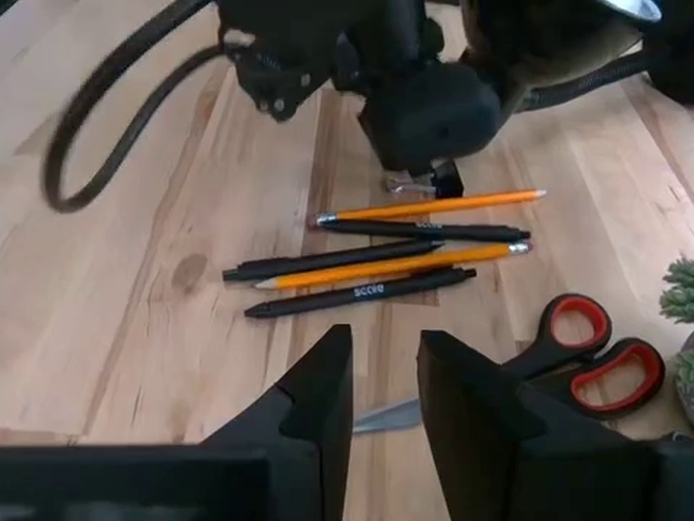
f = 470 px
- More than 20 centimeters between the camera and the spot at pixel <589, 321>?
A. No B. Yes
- B
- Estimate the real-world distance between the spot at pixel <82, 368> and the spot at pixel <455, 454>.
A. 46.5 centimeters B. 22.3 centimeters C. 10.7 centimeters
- B
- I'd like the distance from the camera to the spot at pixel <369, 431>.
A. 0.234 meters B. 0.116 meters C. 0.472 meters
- A
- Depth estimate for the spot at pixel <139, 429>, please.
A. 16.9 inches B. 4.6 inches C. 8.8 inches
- C
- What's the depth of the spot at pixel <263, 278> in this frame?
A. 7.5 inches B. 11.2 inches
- B
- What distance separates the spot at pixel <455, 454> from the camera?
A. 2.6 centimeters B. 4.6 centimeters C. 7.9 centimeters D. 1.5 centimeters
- C
